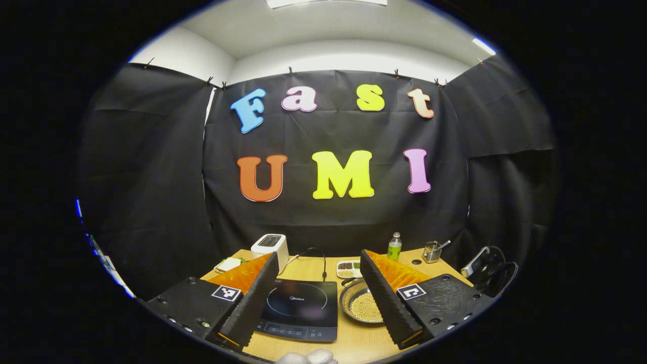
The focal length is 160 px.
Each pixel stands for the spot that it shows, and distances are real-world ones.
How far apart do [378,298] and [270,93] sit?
1227 millimetres

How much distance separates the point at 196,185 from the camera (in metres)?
0.802

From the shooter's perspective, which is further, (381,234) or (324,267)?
(381,234)

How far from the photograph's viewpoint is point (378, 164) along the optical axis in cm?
87.6

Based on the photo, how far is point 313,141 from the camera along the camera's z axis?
0.904 metres

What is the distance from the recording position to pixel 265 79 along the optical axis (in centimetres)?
92.2

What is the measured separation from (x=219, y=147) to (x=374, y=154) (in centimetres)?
100.1

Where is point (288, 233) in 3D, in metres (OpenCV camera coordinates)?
(-0.191, 0.316, 0.870)

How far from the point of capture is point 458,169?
2.449ft

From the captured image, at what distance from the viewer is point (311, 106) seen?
0.905 m

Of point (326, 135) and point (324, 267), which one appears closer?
point (324, 267)

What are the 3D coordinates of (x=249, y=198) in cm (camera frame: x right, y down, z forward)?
(-43.0, 9.8, 88.9)

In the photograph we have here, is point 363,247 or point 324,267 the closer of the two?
point 324,267

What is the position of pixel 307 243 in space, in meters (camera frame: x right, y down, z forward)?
(-0.082, 0.386, 0.865)

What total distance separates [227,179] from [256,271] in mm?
962

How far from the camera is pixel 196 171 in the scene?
812 mm

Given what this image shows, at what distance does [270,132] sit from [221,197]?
22.09 inches

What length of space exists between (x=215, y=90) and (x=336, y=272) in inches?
66.82

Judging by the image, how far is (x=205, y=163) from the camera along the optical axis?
89.5 centimetres

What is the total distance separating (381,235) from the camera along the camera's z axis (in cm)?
85.8

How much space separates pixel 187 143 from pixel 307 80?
0.939 meters
